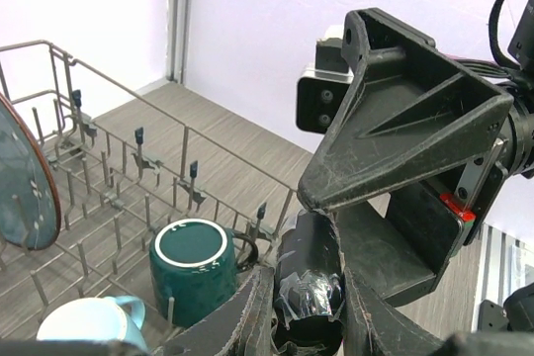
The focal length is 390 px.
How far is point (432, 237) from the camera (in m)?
0.201
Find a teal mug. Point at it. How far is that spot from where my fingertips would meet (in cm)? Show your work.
Where the fingertips would meet: pixel (307, 277), depth: about 14.9 cm
Teal mug: pixel (191, 254), depth: about 36.6 cm
Forward = object depth - fingertip depth = 36.6 - 14.9 = 21.7 cm
Right of the fingertips: about -11.5 cm
Down from the fingertips: about 0.6 cm
Distance = sqrt(forward^2 + right^2 + down^2) = sqrt(21.7^2 + (-11.5)^2 + 0.6^2) = 24.6 cm
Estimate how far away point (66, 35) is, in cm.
56.7
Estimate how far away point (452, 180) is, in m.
0.193
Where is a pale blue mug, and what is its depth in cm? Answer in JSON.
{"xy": [85, 318], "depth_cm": 28.0}
